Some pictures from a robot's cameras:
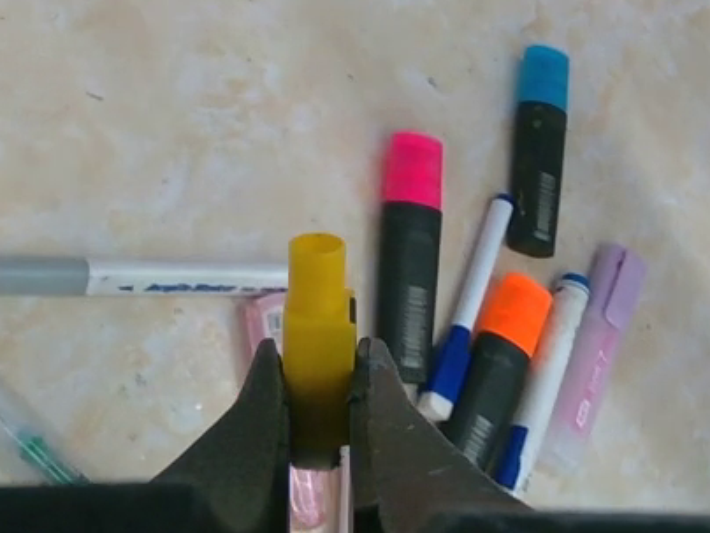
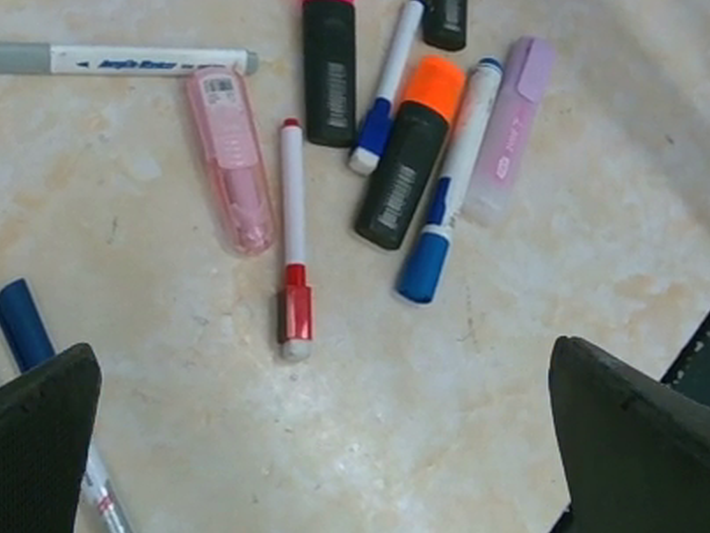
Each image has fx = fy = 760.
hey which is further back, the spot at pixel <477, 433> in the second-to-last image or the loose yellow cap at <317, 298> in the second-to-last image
the spot at pixel <477, 433> in the second-to-last image
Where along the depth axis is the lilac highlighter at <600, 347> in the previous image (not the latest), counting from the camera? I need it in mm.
354 mm
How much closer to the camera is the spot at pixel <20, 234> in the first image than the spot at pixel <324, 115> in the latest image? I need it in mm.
101 mm
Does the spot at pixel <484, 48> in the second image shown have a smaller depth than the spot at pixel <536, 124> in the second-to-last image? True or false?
false
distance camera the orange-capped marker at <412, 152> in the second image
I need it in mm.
365 mm
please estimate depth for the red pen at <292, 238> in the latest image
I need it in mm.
334 mm
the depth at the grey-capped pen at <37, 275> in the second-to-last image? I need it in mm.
245 mm
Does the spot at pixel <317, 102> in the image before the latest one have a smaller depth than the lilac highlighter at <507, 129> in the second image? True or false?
true
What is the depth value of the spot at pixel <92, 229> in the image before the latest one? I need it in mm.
266 mm
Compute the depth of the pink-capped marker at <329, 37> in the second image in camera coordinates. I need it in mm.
364 mm
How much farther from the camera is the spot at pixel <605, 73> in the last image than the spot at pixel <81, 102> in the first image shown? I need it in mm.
187 mm
